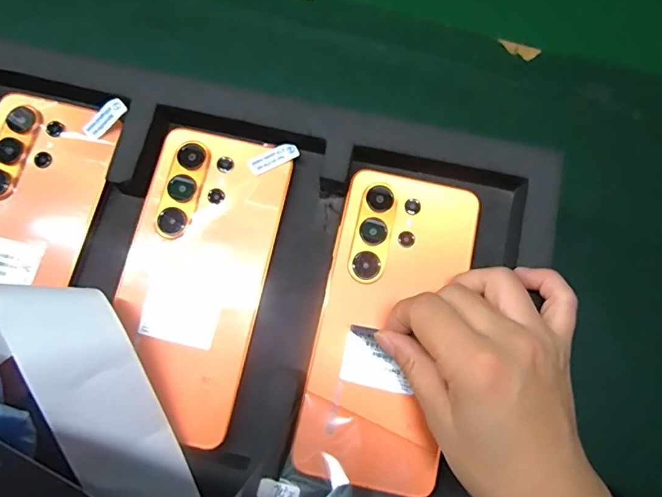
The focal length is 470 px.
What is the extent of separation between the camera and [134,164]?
269 millimetres

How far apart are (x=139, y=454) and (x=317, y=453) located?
8.7 centimetres

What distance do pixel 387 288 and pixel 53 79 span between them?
0.753ft

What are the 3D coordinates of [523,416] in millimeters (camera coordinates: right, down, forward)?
(79, 68, 191)

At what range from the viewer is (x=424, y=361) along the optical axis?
9.04 inches

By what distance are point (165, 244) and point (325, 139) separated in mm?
109

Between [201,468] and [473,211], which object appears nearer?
[201,468]

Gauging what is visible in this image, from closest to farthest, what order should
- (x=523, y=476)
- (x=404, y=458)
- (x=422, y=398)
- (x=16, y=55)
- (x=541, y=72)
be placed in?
1. (x=523, y=476)
2. (x=422, y=398)
3. (x=404, y=458)
4. (x=16, y=55)
5. (x=541, y=72)

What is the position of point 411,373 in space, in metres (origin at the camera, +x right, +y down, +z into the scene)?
(0.040, 0.061, 0.232)

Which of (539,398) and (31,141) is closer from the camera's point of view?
(539,398)

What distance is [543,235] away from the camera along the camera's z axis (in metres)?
0.256

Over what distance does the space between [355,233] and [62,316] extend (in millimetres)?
153

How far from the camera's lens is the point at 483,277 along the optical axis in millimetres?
240

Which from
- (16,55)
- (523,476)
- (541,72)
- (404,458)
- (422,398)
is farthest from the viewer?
(541,72)

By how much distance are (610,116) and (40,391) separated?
0.420m

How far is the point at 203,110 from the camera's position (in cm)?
27.0

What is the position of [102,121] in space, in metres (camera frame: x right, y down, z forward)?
(-0.134, -0.075, 0.280)

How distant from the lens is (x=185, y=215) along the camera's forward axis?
27.3 centimetres

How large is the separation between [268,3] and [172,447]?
328 mm

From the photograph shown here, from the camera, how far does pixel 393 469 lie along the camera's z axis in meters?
0.249

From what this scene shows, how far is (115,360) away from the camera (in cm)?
23.3

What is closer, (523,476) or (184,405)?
(523,476)

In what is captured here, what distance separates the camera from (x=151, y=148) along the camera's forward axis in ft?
0.900
